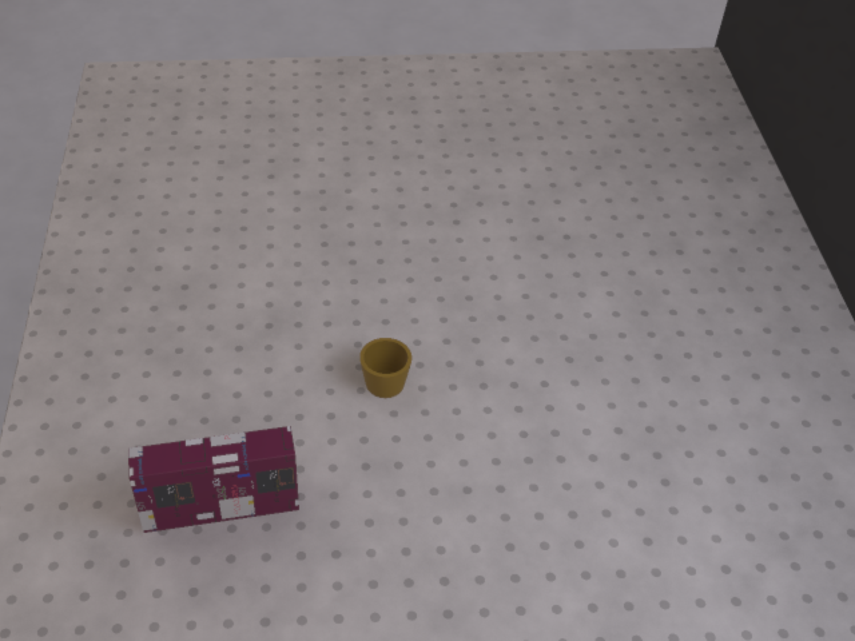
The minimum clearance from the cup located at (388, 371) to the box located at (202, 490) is 122 mm.
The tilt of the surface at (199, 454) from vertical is 90 deg.
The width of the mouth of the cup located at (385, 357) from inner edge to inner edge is 43 mm.
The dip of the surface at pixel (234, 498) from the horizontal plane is 90 deg.
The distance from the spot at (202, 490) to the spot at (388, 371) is 250 mm.
